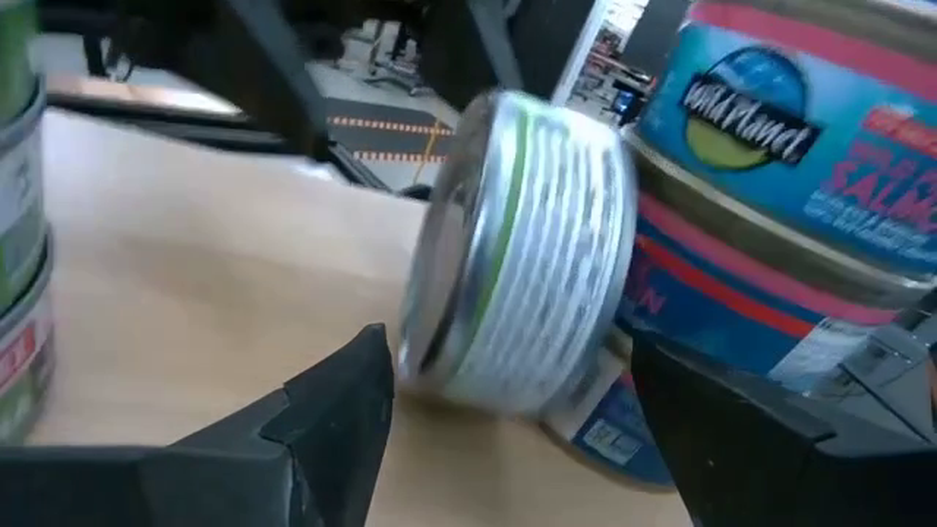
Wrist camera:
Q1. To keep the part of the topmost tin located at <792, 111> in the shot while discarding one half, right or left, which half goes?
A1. Left

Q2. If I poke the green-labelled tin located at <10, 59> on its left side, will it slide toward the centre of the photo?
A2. Yes

